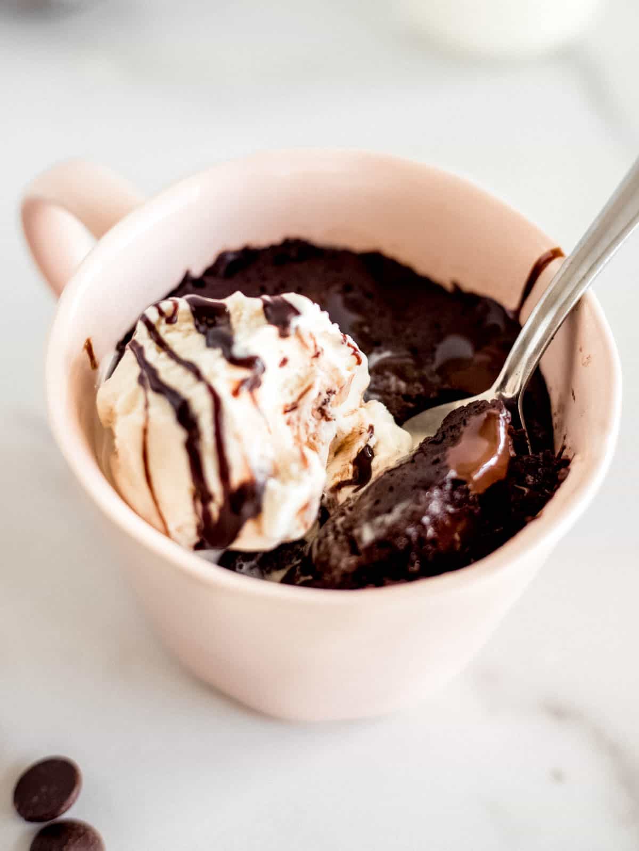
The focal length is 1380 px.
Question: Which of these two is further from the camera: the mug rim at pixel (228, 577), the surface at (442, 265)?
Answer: It would be the surface at (442, 265).

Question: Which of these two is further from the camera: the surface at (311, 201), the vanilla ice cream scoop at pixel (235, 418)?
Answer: It would be the surface at (311, 201).

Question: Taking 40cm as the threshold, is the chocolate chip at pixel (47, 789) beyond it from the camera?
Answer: no

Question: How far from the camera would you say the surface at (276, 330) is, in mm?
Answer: It's about 229mm away.

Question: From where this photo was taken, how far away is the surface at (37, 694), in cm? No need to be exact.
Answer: Somewhere near 26cm.

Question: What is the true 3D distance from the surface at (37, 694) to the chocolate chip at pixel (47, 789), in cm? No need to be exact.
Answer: Straight line: 2cm.

